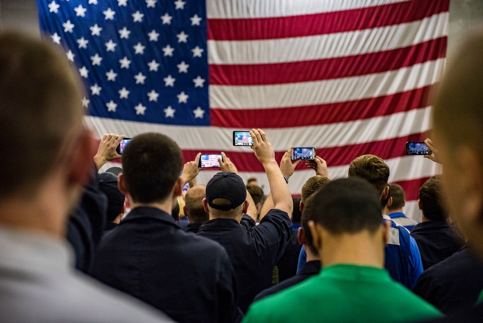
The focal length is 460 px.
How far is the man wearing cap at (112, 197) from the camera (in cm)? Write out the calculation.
Edges: (109, 168), (115, 227)
True size ≈ 32.1 cm
Size in the image = √((115 - 109)² + (227 - 168)²) = 59 px
Depth = focal length × true size / size in the image = 460 × 32.1 / 59 = 250.3 cm
